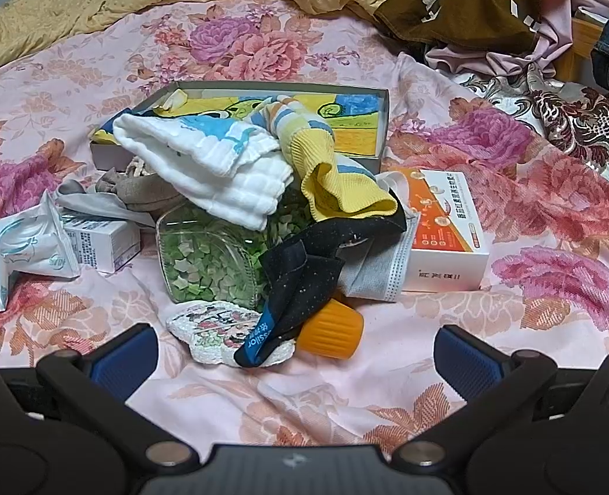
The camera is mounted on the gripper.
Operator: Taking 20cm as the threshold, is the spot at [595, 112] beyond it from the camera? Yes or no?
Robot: yes
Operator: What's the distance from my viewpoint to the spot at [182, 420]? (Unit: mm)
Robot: Somewhere near 223mm.
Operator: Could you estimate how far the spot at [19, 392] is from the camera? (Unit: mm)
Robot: Roughly 74mm from the viewpoint.
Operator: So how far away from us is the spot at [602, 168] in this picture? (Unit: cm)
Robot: The spot at [602, 168] sits about 35cm away.
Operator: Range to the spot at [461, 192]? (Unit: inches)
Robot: Close to 15in.
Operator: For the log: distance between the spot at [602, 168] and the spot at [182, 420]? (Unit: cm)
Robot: approx 43cm
